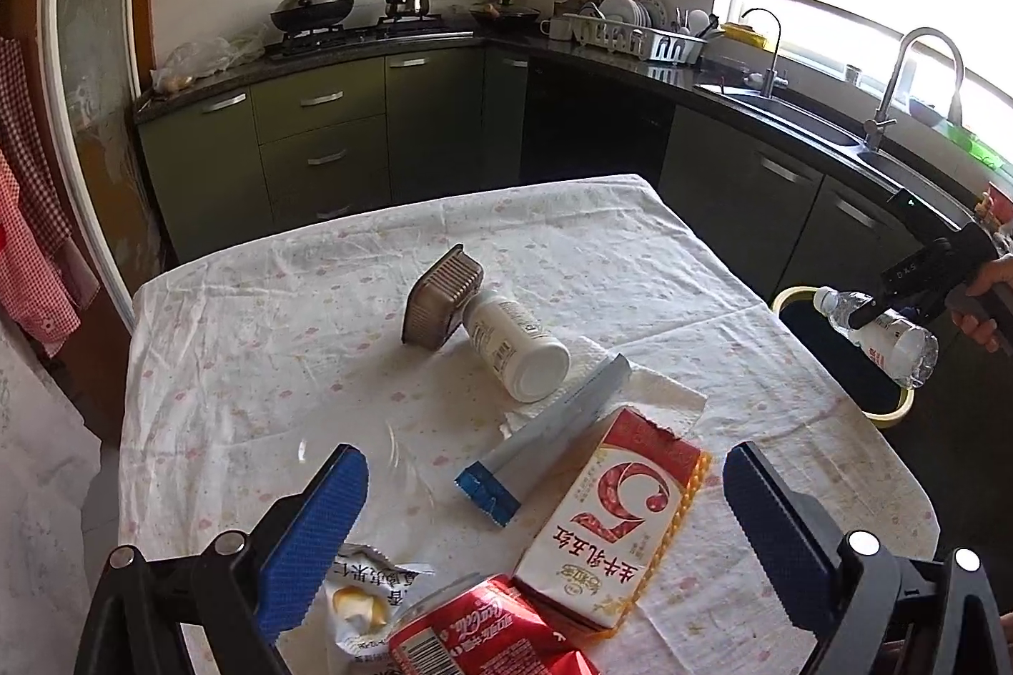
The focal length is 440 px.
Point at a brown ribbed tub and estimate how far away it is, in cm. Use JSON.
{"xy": [441, 306], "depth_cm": 29.2}
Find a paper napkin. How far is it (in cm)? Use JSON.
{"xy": [652, 399], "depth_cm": 26.7}
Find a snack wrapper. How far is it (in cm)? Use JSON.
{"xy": [362, 617], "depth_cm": 16.3}
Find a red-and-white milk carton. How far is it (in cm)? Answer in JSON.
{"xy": [616, 524], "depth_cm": 19.2}
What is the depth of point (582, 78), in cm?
111.2
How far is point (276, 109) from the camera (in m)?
1.088
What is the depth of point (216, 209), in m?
1.144
